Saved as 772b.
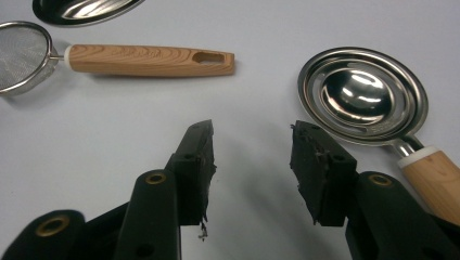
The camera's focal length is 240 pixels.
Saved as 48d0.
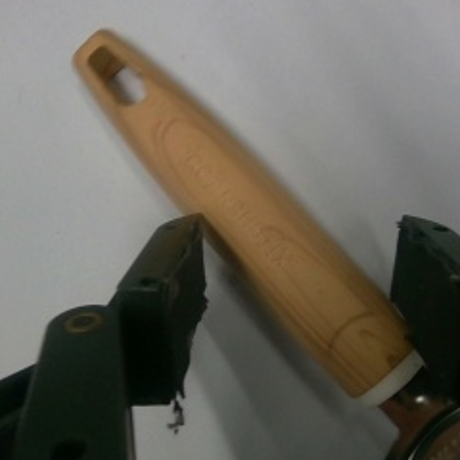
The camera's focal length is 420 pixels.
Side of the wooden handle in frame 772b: left.
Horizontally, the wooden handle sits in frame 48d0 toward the right.
